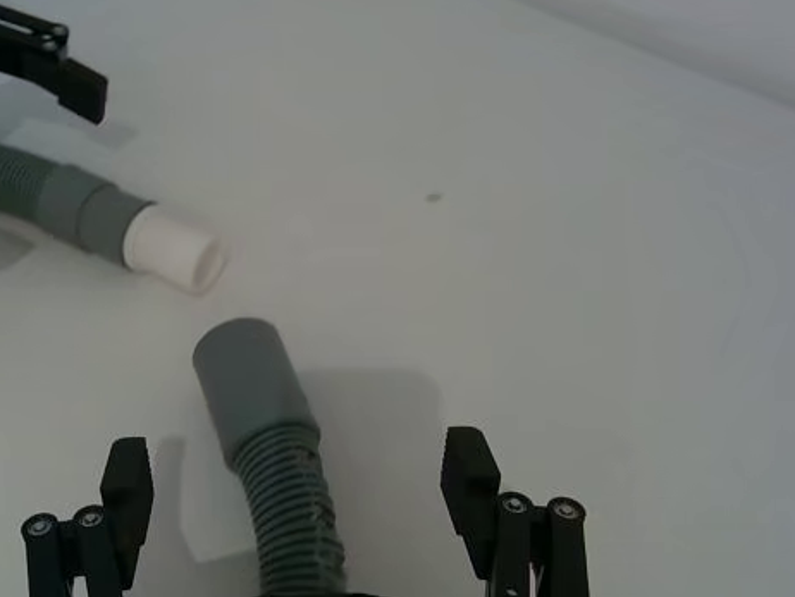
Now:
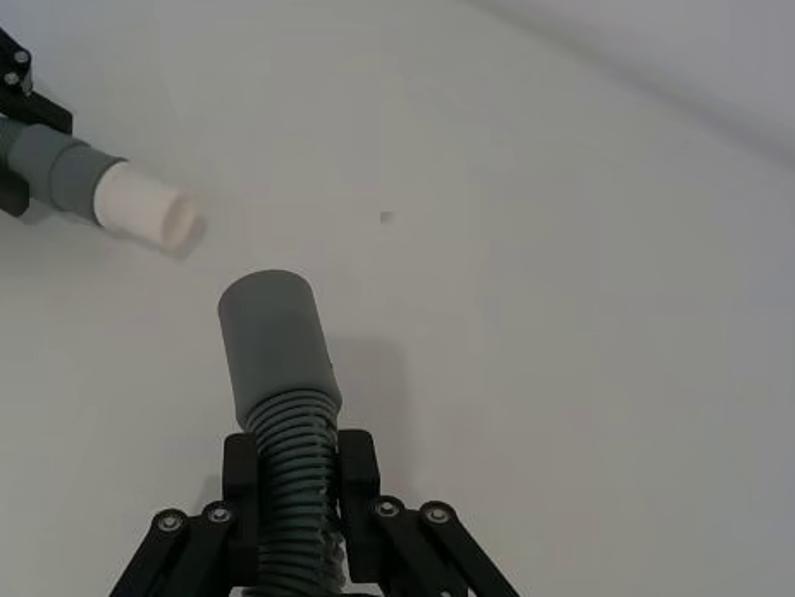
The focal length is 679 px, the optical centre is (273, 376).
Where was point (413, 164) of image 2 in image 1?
[455, 143]
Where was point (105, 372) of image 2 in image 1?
[146, 362]
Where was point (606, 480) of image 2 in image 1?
[694, 454]
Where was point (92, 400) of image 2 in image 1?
[132, 390]
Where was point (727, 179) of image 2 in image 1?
[792, 140]
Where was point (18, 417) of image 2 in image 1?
[56, 411]
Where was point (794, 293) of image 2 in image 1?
out of view
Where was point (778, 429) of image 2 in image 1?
out of view
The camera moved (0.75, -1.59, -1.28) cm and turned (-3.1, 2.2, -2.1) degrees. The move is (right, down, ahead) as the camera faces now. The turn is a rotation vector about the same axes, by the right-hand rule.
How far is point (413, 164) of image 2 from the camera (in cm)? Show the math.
Match in image 1: (455, 143)
Lens distortion: small
Without the rotation = (455, 143) rotated by (3.1, -2.2, 2.1) degrees = (440, 110)
Parallax in y = 110 - 164 = -54 px
Pixels from centre = 110 - 376 = -266 px
Depth = (focal length × move down - pixels from centre × move ahead) / parallax = (679 × (-1.59) - (-266) × (-1.28)) / (-54) = (-1079.61 - 340.48) / (-54) = -1420.09 / (-54) = 26.3 cm
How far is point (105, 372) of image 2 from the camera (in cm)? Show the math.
Match in image 1: (146, 362)
Lens distortion: small
Without the rotation = (146, 362) rotated by (3.1, -2.2, 2.1) degrees = (120, 320)
Parallax in y = 320 - 372 = -52 px
Pixels from centre = 320 - 376 = -56 px
Depth = (focal length × move down - pixels from centre × move ahead) / parallax = (679 × (-1.59) - (-56) × (-1.28)) / (-52) = (-1079.61 - 71.68) / (-52) = -1151.29 / (-52) = 22.1 cm
